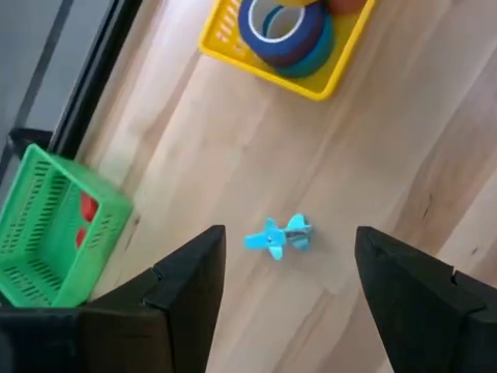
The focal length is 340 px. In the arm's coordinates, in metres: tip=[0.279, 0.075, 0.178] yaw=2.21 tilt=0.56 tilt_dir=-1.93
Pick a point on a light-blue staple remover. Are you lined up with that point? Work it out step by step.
Light-blue staple remover: at (278, 237)
Going straight down, the gripper lands at: (344, 237)
Error right in the image ≈ -0.045 m
Error up in the image ≈ 0.001 m
Image right, in the arm's axes = (cos(yaw), sin(yaw)) = (cos(2.21), sin(2.21)) = (-0.597, 0.803)
Image up, in the arm's axes = (-sin(yaw), cos(yaw)) = (-0.803, -0.597)
Move = error right * image right + error up * image up = -0.045 * (-0.597, 0.803) + 0.001 * (-0.803, -0.597) = (0.026, -0.037) m
Goal = tip + move = (0.279, 0.075) + (0.026, -0.037) = (0.305, 0.038) m
Length of the move = sqrt(0.026^2 + (-0.037)^2) = 0.045 m
Lined up (within 0.02 m)? 0.045 >= 0.02, so no
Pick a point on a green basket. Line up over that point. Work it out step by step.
Green basket: at (51, 233)
Going straight down, the gripper lands at: (344, 237)
Error right in the image ≈ -0.333 m
Error up in the image ≈ 0.002 m
Image right, in the arm's axes = (cos(yaw), sin(yaw)) = (cos(2.21), sin(2.21)) = (-0.597, 0.803)
Image up, in the arm's axes = (-sin(yaw), cos(yaw)) = (-0.803, -0.597)
Move = error right * image right + error up * image up = -0.333 * (-0.597, 0.803) + 0.002 * (-0.803, -0.597) = (0.197, -0.269) m
Goal = tip + move = (0.279, 0.075) + (0.197, -0.269) = (0.476, -0.194) m
Length of the move = sqrt(0.197^2 + (-0.269)^2) = 0.333 m
Lined up to begin with (within 0.02 m)? 0.333 >= 0.02, so no
